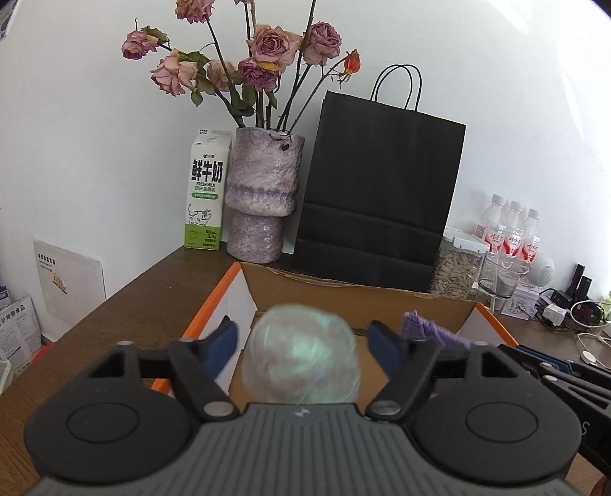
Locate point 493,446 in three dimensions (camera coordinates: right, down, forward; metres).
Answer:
(0.039, 0.039, 0.038)

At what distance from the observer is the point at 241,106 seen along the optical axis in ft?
1.426

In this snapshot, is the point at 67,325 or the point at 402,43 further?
the point at 67,325

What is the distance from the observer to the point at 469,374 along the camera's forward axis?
69 mm

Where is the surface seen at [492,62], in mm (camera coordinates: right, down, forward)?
(444, -452, 439)

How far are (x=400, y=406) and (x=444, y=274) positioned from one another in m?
0.509

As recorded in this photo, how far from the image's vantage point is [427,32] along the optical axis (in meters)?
0.442

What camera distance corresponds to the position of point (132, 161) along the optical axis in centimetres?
60.3

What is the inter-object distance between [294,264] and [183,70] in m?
0.382

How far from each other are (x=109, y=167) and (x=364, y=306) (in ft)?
2.365

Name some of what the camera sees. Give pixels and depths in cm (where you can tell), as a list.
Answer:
- pale translucent ball (304, 355)
- open cardboard box (344, 301): 35.3 cm
- black paper bag (378, 198): 47.3 cm
- milk carton (204, 191): 51.2 cm

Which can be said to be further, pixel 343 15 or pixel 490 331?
pixel 343 15

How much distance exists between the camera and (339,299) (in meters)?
0.351

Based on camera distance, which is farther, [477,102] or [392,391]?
[477,102]

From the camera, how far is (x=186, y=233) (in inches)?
21.08

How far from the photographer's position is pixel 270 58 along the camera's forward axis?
1.075 ft

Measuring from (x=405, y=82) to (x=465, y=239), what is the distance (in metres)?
0.341

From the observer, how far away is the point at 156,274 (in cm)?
42.1
